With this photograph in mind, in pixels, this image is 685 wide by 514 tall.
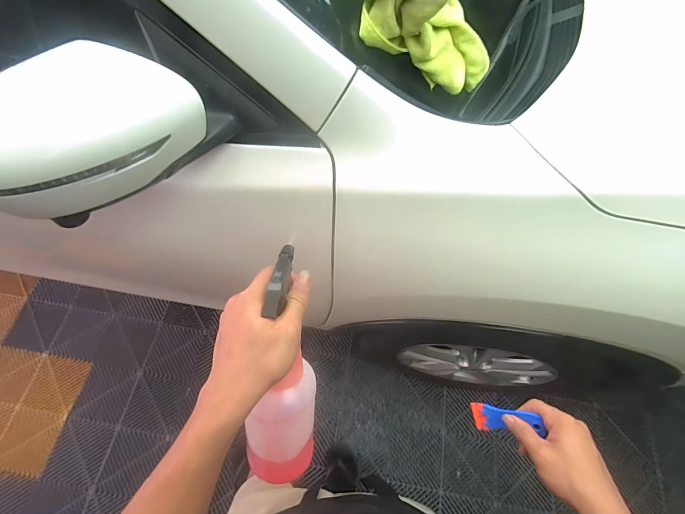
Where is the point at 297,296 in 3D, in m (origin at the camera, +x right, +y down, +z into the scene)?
(-0.045, 0.040, 0.363)

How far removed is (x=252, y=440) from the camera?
16.85 inches

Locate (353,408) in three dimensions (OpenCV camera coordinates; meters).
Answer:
(0.044, 0.578, 1.371)

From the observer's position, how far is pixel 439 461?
1304 mm

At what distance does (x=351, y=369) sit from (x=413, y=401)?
0.876ft

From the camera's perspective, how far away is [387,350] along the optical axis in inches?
56.72

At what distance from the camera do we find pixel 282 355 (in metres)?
0.332

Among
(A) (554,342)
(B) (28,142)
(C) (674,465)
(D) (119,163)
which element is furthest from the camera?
(C) (674,465)

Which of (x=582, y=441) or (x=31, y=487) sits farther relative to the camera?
(x=31, y=487)

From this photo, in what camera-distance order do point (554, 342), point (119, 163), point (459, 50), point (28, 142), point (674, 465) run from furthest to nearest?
point (674, 465) > point (554, 342) > point (459, 50) > point (119, 163) > point (28, 142)

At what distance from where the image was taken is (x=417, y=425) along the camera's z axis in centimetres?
135.1

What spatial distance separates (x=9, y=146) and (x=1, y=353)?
1.525 meters

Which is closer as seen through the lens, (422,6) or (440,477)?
(422,6)

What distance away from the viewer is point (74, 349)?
57.83 inches

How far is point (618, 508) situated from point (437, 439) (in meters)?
1.045

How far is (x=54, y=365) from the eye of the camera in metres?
1.394

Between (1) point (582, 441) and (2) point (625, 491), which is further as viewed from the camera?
(2) point (625, 491)

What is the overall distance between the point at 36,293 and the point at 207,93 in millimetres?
1548

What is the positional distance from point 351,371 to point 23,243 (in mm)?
1280

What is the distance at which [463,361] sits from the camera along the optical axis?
1086 millimetres

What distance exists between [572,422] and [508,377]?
0.847 meters

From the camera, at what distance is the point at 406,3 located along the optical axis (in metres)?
0.455

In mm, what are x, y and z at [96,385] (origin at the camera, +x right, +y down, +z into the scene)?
(-942, 492, 1375)
